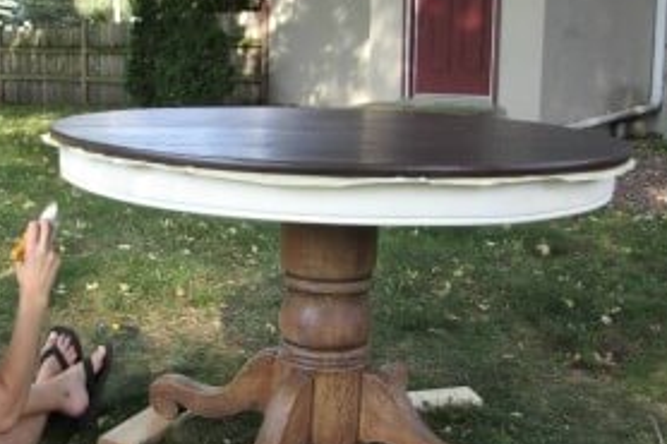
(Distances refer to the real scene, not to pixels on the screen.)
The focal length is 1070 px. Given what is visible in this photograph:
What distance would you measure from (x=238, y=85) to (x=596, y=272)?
8.46m

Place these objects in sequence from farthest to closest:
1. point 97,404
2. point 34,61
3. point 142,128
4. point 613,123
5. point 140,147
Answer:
point 34,61 > point 613,123 > point 97,404 > point 142,128 > point 140,147

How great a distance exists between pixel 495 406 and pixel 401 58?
6.81m

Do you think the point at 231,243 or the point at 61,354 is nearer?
the point at 61,354

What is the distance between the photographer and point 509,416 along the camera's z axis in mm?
3453

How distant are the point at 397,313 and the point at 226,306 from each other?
712 millimetres

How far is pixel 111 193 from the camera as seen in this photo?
2333 millimetres

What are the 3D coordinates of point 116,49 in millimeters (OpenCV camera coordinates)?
(-3097, -2467, 15063)

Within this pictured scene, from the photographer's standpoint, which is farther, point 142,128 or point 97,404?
point 97,404

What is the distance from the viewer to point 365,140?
265 centimetres

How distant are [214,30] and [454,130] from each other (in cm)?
909

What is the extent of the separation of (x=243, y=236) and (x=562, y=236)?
1.70m

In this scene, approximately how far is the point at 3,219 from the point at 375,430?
376 centimetres

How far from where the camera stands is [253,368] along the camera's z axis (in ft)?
10.1

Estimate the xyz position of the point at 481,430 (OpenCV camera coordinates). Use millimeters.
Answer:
(445, 636, 3331)

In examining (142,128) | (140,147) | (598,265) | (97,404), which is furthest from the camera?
(598,265)

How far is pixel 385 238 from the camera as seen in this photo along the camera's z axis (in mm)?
5779

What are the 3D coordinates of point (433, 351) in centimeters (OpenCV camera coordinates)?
(37, 48, 406)

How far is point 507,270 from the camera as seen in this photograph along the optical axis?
5.17 m

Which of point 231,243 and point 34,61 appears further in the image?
point 34,61

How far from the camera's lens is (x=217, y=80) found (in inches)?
460

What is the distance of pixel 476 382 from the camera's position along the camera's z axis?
3.78 m

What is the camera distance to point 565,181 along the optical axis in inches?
88.1
